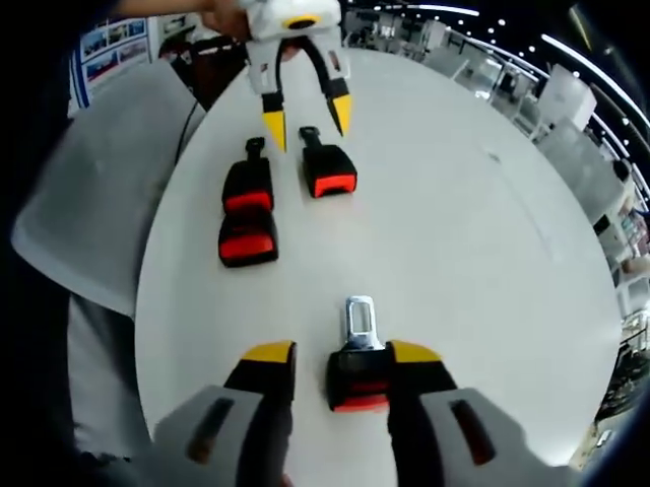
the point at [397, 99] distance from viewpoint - 41.5 centimetres
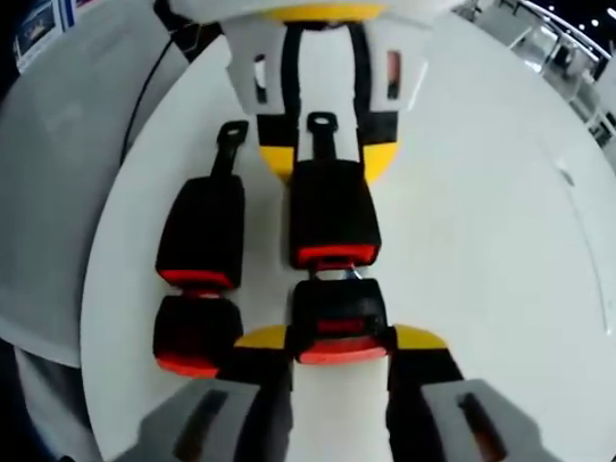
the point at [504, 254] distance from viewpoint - 15.3 centimetres
